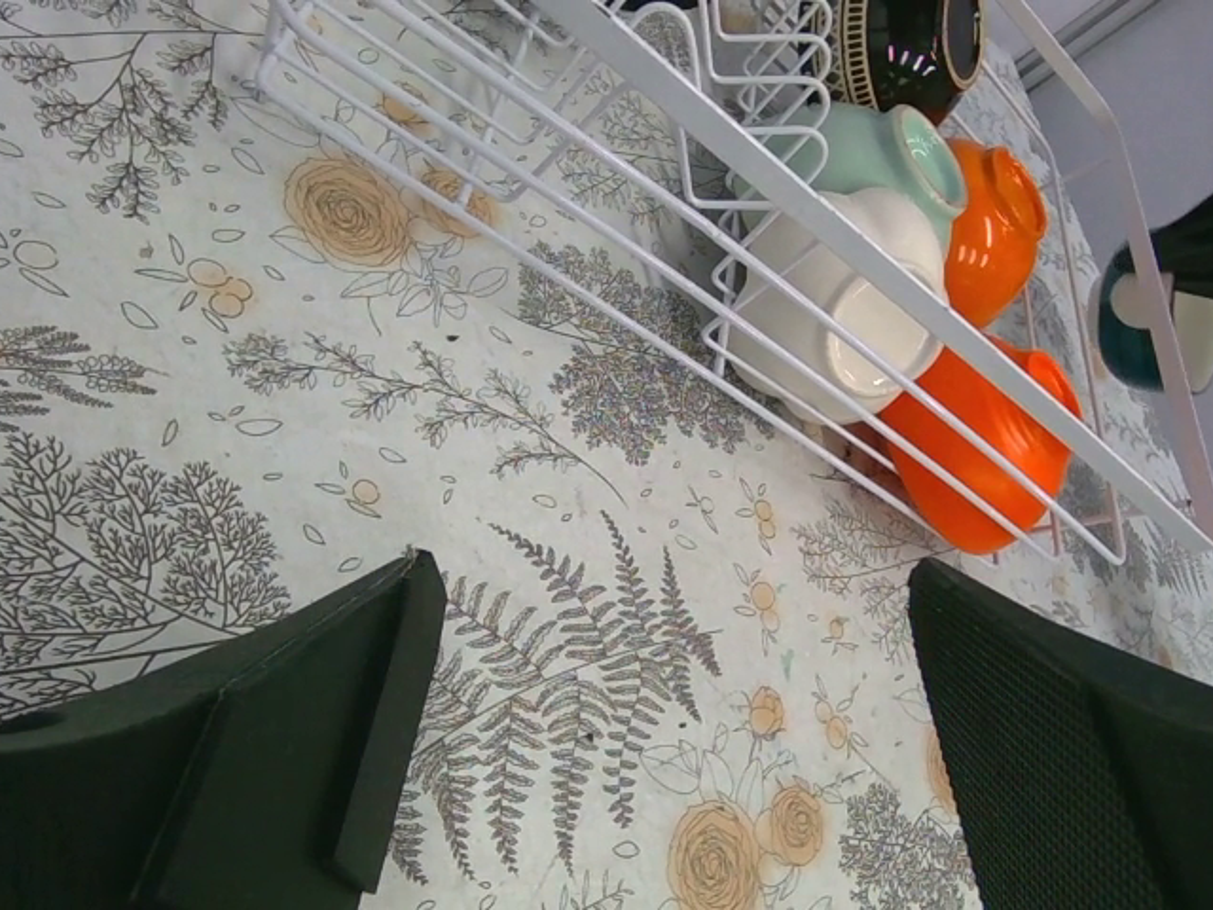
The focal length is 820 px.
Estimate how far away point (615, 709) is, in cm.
25.7
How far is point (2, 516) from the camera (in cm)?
17.3
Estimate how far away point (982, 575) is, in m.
0.44
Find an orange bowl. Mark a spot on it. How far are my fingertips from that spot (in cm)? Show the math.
Where the fingertips would meet: pixel (668, 566), depth ~ 14.9 cm
Orange bowl: pixel (997, 232), depth ~ 42.7 cm
Forward = object depth - fingertip depth = 42.7 - 14.9 = 27.8 cm
Right of the fingertips ~ 16.9 cm
Down from the fingertips ~ -14.1 cm
Distance = sqrt(forward**2 + right**2 + down**2) = sqrt(27.8**2 + 16.9**2 + (-14.1)**2) = 35.5 cm
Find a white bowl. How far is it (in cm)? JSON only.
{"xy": [886, 217], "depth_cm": 31.2}
